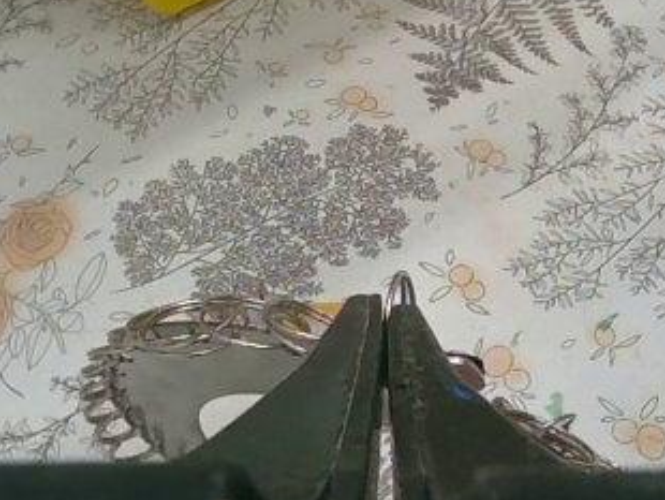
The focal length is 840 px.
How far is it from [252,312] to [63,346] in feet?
0.22

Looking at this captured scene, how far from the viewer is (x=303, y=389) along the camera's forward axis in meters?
0.10

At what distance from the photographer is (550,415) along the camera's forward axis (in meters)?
0.30

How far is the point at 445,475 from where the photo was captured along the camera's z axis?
0.237 feet

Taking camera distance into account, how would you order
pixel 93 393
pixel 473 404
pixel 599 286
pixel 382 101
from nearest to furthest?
pixel 473 404 → pixel 93 393 → pixel 599 286 → pixel 382 101

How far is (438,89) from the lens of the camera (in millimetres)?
367

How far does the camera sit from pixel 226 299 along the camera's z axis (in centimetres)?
31.6

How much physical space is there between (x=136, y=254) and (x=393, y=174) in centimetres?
10.6

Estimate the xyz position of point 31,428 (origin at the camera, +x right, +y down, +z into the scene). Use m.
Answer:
(-0.102, 0.060, 0.295)

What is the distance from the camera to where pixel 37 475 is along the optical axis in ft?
0.11

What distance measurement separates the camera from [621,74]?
37.2cm

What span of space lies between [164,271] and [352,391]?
0.768ft

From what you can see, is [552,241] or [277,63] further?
[277,63]

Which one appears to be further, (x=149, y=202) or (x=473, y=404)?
(x=149, y=202)

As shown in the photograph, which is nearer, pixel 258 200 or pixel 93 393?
pixel 93 393

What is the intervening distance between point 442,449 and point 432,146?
0.28 metres

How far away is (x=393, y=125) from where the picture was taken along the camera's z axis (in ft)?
1.17

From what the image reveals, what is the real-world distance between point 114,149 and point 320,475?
0.30 meters

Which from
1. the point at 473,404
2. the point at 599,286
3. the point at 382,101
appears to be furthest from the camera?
the point at 382,101

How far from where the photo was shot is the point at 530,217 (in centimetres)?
33.6

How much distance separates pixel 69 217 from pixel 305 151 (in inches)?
3.80

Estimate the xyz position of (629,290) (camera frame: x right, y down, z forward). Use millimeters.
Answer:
(116, 16, 321)

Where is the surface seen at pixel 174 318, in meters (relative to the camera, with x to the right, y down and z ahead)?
(-0.057, 0.025, 0.315)
